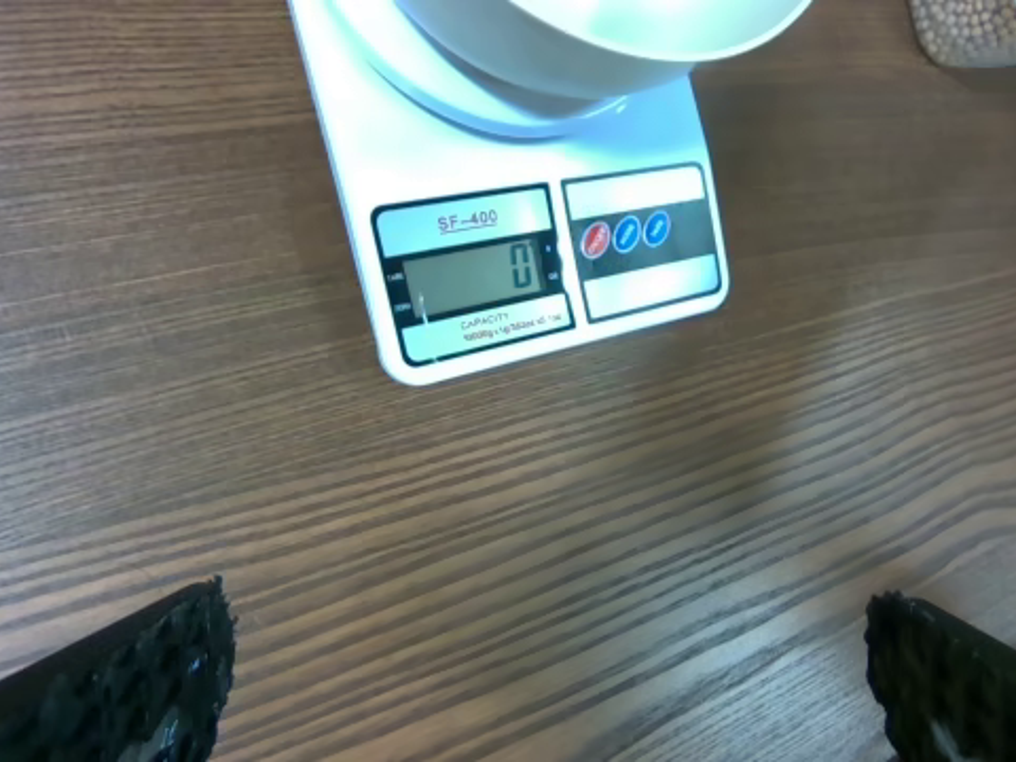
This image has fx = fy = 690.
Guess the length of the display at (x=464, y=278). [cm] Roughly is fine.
5 centimetres
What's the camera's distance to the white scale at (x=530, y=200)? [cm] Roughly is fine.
25 centimetres
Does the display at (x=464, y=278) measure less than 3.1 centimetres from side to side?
yes
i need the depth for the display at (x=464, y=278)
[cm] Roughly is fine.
24 centimetres
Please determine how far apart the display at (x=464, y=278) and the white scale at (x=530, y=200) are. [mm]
39 millimetres
